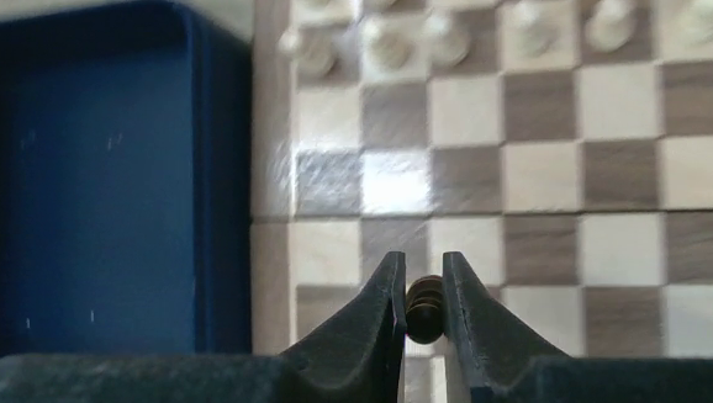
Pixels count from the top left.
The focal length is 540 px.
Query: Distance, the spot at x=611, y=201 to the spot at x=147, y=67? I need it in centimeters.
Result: ~24.7 cm
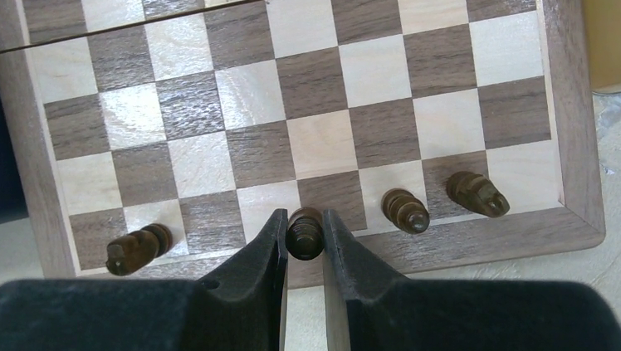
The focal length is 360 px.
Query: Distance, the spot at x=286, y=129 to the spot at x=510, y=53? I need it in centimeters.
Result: ~11.0 cm
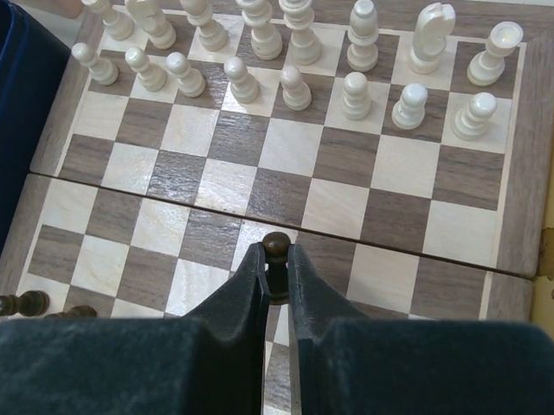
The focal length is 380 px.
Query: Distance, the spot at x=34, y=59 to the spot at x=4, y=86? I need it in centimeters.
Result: ~2.5 cm
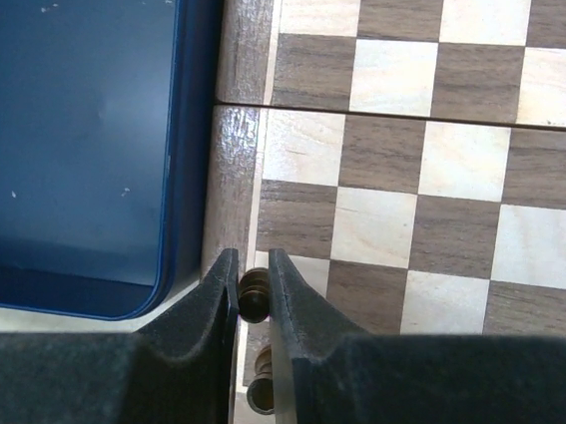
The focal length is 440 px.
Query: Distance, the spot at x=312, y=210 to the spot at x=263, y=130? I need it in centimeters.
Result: ~3.8 cm
